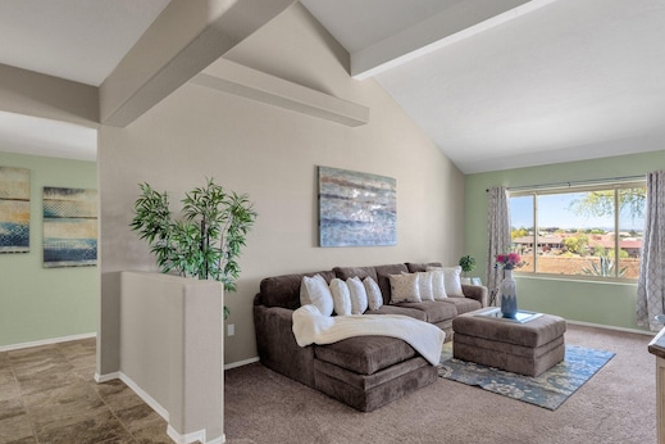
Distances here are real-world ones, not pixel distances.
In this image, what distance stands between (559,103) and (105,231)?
206 inches

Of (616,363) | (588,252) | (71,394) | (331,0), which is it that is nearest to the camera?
(71,394)

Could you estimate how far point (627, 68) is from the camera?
394cm

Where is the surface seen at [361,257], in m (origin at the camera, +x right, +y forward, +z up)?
(0.42, 5.16, -0.49)

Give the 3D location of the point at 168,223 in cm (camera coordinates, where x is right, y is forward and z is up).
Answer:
(-140, 336, -2)

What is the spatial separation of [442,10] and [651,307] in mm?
4508

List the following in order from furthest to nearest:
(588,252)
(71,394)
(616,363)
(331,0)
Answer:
1. (588,252)
2. (331,0)
3. (616,363)
4. (71,394)

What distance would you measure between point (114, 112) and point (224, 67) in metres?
1.08

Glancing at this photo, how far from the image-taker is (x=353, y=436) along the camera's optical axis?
2395 millimetres

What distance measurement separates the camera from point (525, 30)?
3.89m

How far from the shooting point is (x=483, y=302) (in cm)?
523

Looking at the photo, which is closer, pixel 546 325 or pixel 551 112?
pixel 546 325

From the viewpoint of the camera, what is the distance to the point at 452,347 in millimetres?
4037

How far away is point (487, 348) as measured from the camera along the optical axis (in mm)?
3665

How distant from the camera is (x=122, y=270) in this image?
3.38 m

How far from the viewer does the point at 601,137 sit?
16.7 feet

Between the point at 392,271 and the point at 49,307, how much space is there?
419 cm

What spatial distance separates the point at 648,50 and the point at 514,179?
2.79 m

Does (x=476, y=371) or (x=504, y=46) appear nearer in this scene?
(x=476, y=371)

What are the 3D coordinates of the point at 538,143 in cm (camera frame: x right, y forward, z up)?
(312, 560, 118)

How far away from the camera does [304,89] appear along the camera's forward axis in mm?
4290

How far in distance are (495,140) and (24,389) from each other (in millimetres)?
6270

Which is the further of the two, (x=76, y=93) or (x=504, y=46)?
(x=504, y=46)
